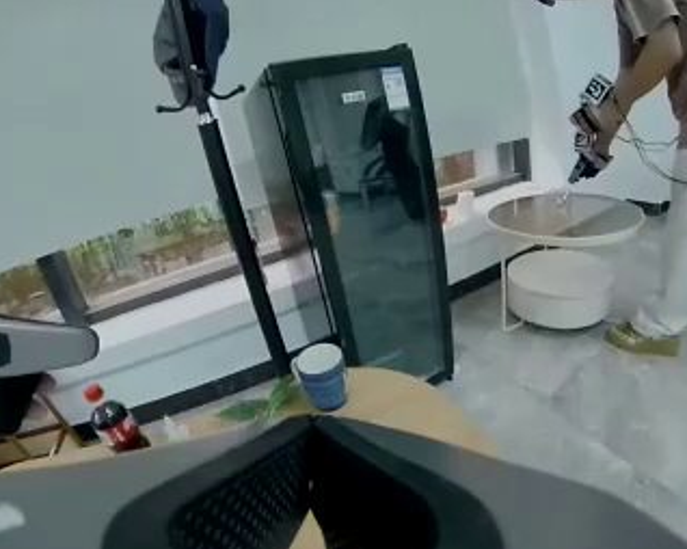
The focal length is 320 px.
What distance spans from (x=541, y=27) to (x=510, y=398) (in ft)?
5.60

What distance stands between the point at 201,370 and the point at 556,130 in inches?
78.33

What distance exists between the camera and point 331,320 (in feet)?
2.66

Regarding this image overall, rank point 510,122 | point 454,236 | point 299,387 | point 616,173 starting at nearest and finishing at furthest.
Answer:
point 299,387
point 454,236
point 510,122
point 616,173

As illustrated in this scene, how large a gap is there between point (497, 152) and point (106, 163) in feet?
6.24

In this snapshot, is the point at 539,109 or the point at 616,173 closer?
the point at 539,109

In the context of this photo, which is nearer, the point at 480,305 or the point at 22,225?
the point at 22,225

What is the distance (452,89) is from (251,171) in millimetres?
984

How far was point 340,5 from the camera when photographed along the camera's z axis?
1041mm

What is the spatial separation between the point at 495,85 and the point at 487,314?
1.12m

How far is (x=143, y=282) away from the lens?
1199mm

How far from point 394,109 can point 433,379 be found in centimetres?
78.7

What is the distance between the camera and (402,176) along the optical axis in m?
0.77

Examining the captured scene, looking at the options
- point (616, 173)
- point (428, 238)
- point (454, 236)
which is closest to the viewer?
point (428, 238)

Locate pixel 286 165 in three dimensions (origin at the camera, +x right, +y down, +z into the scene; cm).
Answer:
(-12.7, -24.5, 70.0)

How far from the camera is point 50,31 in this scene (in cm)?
69.4

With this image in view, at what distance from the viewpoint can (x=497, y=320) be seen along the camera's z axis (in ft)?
4.12

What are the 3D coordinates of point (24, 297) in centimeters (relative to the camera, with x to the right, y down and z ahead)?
(-130.2, 11.3, 99.6)

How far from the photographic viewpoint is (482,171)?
1728mm

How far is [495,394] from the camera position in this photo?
3.048 feet

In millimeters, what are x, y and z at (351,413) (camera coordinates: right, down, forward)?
(13, 213, 480)

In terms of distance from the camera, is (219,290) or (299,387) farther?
(219,290)

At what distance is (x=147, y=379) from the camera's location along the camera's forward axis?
1018mm
